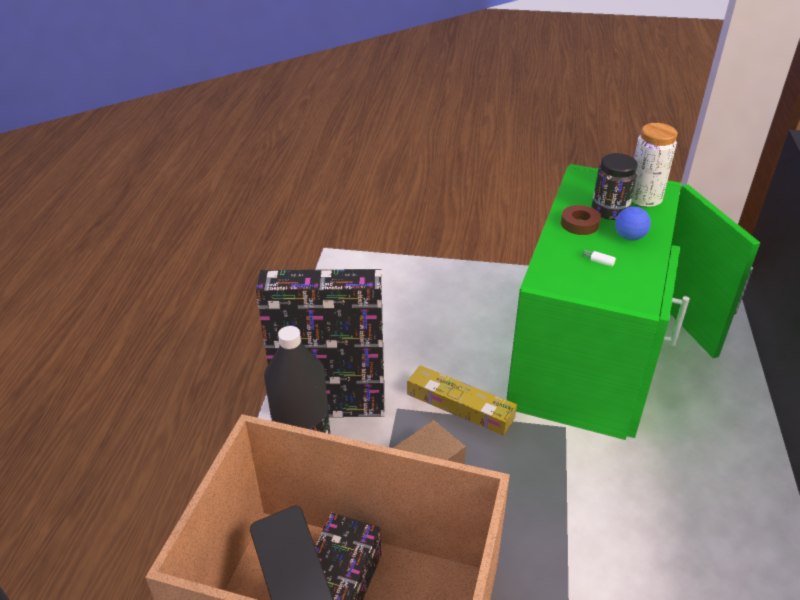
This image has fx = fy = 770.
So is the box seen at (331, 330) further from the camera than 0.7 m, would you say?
Yes.
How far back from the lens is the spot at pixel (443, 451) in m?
1.25
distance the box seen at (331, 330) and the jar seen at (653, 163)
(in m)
0.62
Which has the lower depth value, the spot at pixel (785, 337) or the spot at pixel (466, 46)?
spot at pixel (785, 337)
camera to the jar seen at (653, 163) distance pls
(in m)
1.33
